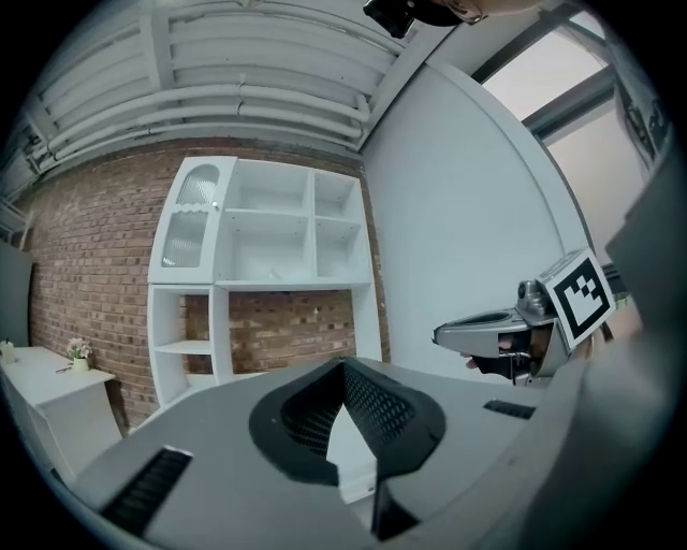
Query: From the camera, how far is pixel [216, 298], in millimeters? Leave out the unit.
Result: 538
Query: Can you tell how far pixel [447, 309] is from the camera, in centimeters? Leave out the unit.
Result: 76.5
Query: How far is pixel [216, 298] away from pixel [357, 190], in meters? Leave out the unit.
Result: 0.917
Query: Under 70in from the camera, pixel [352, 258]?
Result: Yes
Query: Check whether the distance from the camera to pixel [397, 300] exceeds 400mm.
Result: Yes
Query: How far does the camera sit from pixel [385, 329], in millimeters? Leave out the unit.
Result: 1157
